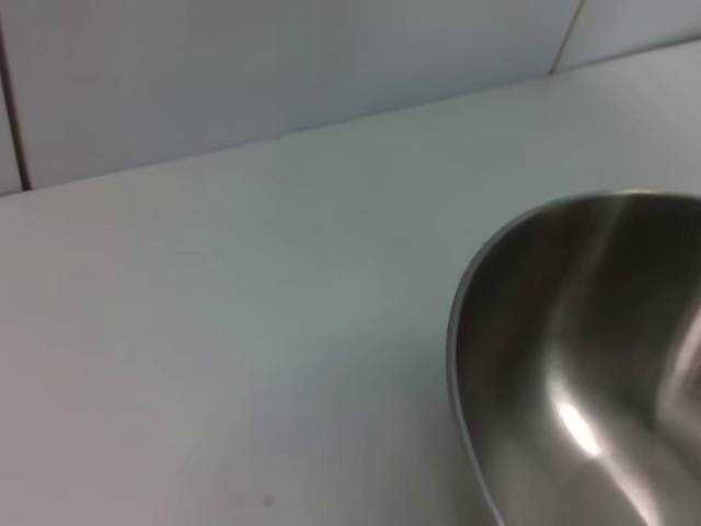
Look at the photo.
The camera sees the surface at (577, 274) at a depth of 289 mm.
Between the surface at (376, 140) and the surface at (356, 316), the lens is nearest to the surface at (356, 316).
The camera sees the surface at (377, 380) at a depth of 296 mm.
